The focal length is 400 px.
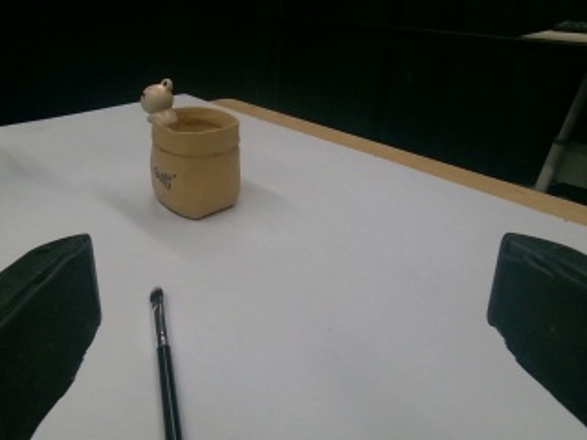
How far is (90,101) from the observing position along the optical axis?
73.8 centimetres

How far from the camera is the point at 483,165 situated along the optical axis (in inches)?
81.58

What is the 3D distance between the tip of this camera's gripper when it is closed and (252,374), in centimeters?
12.2

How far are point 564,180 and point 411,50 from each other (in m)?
0.739

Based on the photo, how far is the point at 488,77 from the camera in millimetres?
1908

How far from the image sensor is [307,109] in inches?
70.21

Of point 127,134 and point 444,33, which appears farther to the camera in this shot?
point 444,33

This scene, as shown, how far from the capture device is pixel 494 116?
6.427ft

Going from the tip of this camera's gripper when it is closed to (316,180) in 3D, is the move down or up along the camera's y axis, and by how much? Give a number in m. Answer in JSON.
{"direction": "up", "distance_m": 0.050}

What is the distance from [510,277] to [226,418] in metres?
0.151

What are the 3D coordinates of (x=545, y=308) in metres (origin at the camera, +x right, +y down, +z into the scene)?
(0.046, 0.016, 0.077)

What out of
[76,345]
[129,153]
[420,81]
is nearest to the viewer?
[76,345]

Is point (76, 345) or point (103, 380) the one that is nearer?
point (76, 345)

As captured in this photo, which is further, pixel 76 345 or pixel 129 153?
pixel 129 153

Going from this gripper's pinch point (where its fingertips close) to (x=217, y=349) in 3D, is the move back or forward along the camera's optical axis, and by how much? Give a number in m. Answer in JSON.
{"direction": "forward", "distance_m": 0.108}

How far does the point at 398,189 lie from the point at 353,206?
67 mm

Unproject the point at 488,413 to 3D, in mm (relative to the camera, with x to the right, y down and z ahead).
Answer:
(96, 96, 205)

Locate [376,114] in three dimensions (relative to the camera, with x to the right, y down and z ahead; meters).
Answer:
(0.332, -0.426, 1.648)

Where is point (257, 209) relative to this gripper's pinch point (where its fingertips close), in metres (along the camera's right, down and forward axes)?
(-0.031, -0.018, 0.250)

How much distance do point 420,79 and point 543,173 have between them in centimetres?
59.9

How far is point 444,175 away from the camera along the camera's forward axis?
0.507 m

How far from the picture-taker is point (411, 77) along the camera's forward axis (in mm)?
1623

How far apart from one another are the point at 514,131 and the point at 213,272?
2033 millimetres

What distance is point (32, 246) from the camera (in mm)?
284

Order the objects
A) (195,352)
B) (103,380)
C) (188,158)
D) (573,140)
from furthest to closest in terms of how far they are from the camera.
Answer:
(573,140) → (188,158) → (195,352) → (103,380)

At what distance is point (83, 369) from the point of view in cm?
19.9

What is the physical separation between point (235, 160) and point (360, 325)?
0.173 metres
